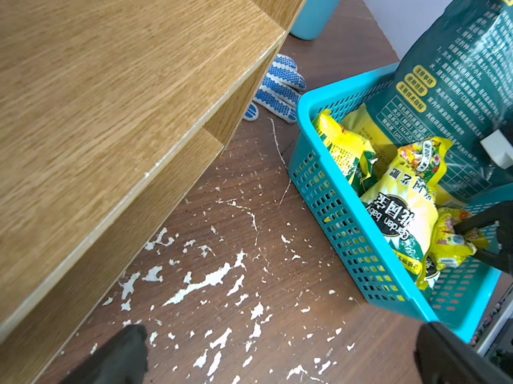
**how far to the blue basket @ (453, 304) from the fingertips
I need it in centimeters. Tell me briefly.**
The gap between the jaw tips and the blue basket @ (453, 304) is about 27.4 cm.

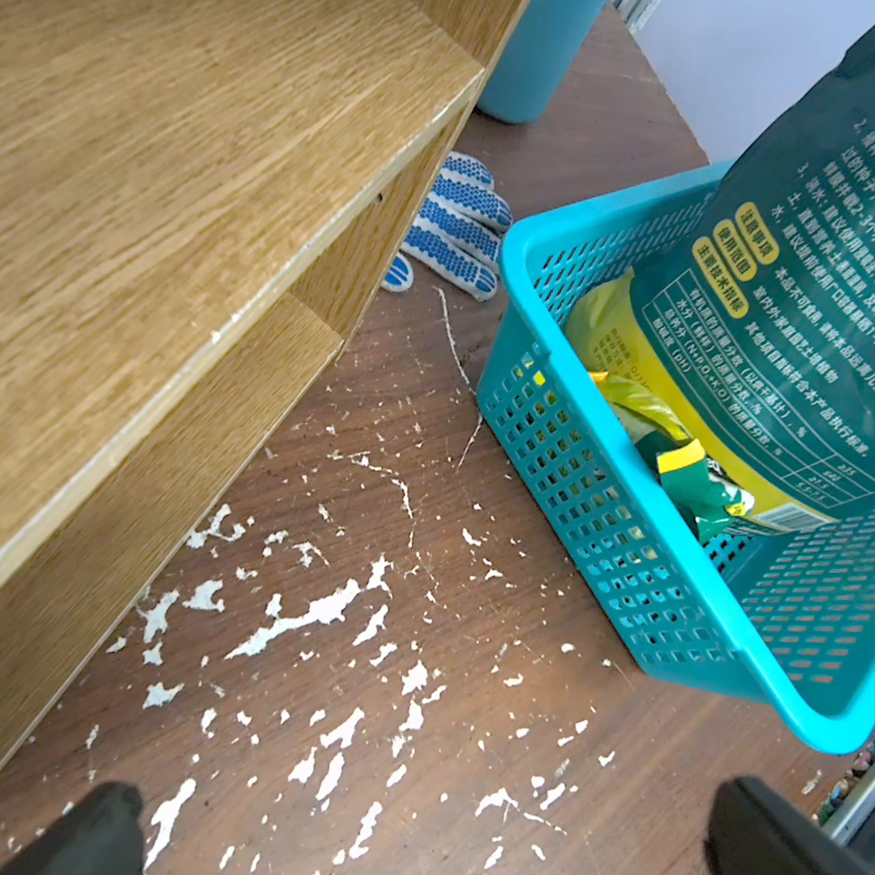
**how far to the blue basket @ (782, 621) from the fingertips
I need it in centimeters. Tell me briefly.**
The gap between the jaw tips and the blue basket @ (782, 621) is about 32.7 cm.

